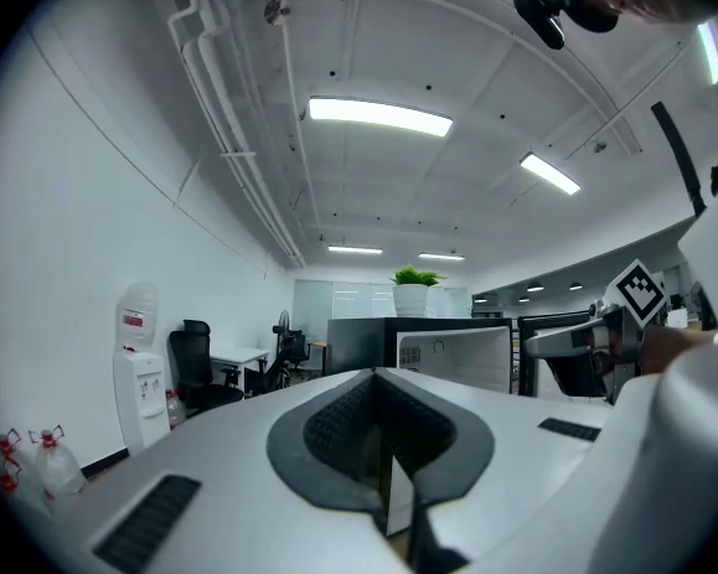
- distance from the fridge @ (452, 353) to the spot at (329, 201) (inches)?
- about 150.6 inches
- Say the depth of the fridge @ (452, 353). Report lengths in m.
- about 0.568 metres
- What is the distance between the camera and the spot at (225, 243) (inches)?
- about 89.1 inches
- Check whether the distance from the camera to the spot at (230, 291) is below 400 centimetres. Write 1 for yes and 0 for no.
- 1
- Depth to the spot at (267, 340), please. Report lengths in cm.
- about 369.6 centimetres
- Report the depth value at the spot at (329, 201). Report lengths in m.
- about 3.679 metres
